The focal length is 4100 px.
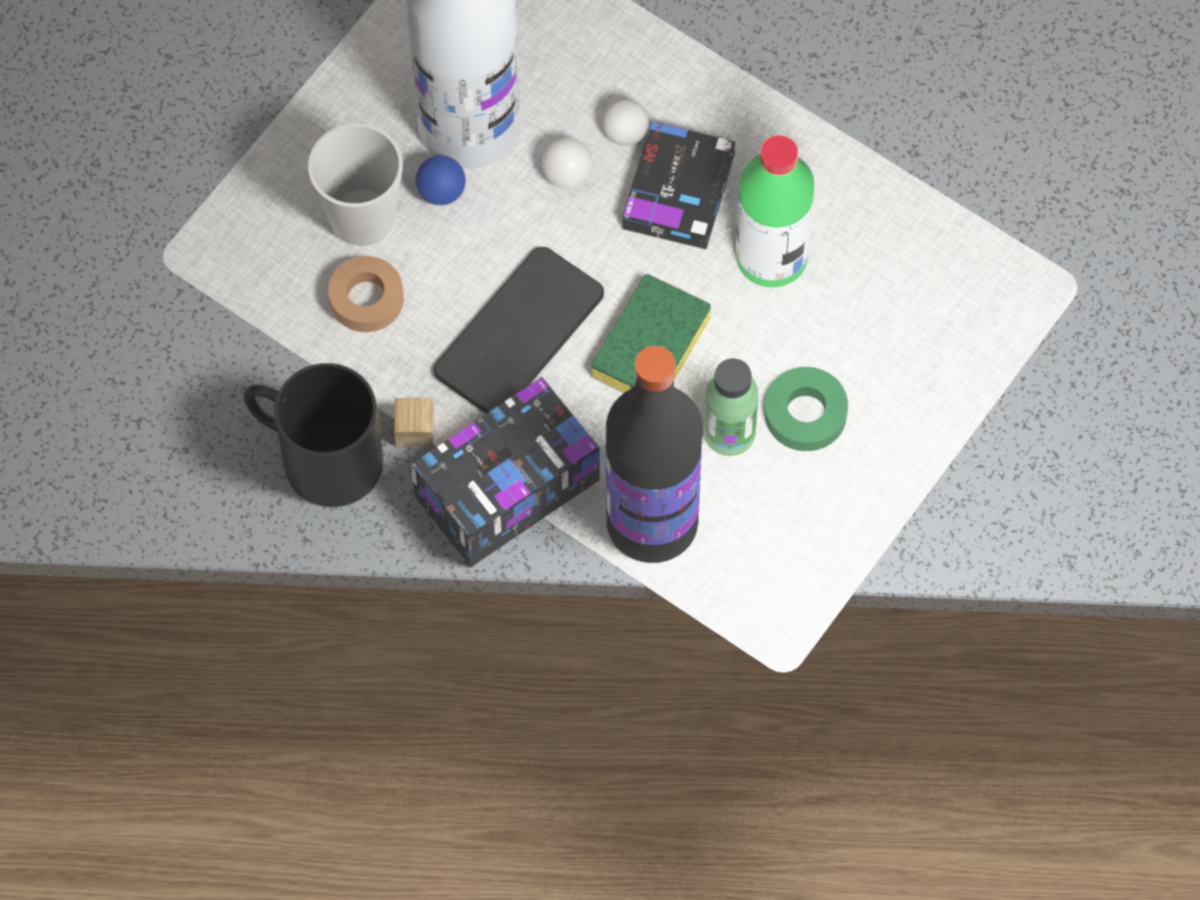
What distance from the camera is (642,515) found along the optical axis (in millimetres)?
3255

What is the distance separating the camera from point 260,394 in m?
3.31

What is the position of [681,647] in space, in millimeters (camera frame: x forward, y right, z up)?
(4028, 80, -194)

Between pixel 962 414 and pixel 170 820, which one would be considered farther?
pixel 170 820

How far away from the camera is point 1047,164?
349.2 cm

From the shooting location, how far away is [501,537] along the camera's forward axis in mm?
3332

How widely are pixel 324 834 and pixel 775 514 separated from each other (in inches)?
30.91

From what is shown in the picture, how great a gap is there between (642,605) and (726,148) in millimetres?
710

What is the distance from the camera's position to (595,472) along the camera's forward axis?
3.35 metres

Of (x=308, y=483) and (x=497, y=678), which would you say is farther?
(x=497, y=678)

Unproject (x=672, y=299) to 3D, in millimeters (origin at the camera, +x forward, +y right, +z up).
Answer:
(3412, 60, 125)

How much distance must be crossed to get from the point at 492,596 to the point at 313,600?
17.7 centimetres

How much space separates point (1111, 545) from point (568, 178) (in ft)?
1.81

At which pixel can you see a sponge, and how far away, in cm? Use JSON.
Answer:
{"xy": [649, 326], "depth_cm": 340.2}

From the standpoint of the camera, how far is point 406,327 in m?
3.43

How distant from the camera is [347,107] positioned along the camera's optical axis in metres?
3.52

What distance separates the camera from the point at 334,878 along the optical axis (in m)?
3.93
